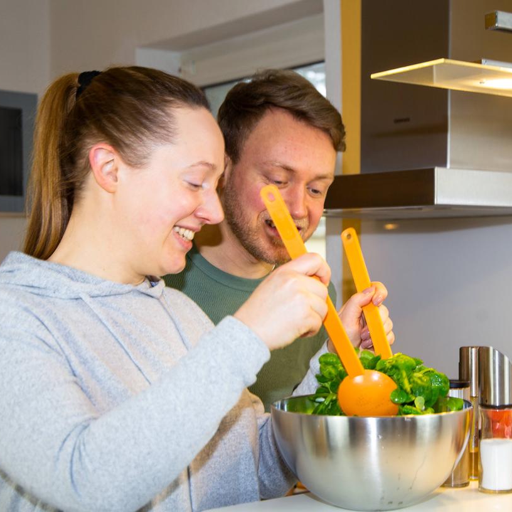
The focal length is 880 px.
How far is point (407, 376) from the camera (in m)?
1.046
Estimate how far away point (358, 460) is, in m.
0.985
